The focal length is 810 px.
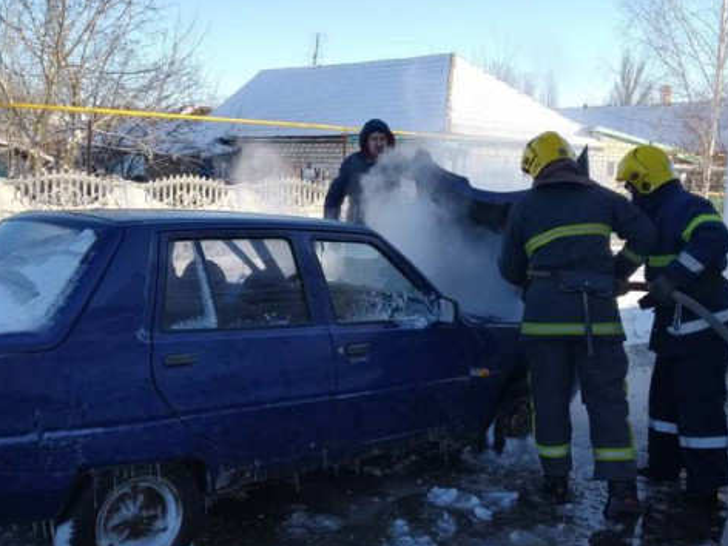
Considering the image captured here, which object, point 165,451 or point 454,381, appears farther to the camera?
point 454,381

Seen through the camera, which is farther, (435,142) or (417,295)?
(435,142)

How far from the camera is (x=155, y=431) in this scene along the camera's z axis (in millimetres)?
3164

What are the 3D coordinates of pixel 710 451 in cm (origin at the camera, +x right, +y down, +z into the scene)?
(184, 95, 428)

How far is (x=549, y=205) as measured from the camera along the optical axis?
13.5 ft

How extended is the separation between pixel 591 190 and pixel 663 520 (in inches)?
68.3

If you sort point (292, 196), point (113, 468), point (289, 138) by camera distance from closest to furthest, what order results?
1. point (113, 468)
2. point (292, 196)
3. point (289, 138)

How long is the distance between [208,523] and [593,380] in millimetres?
2012

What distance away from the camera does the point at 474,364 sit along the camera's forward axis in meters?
4.40

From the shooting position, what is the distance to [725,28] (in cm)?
2053

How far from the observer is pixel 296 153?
22037 millimetres

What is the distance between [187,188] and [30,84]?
17.8ft

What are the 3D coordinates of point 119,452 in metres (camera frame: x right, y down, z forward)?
(-0.93, 0.68, 3.07)

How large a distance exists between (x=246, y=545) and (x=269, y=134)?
63.8 feet

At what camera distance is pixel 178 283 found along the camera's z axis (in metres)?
3.36

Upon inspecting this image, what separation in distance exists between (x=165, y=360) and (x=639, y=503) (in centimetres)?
255

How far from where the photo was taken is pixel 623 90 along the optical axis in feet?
210

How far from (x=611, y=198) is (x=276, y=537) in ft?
7.66

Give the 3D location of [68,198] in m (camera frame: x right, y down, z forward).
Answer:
(-4.02, -1.02, 11.05)

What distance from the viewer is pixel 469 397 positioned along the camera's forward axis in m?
4.40

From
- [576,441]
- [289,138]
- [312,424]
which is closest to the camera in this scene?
[312,424]

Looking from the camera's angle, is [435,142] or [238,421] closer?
[238,421]

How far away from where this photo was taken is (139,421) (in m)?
3.12
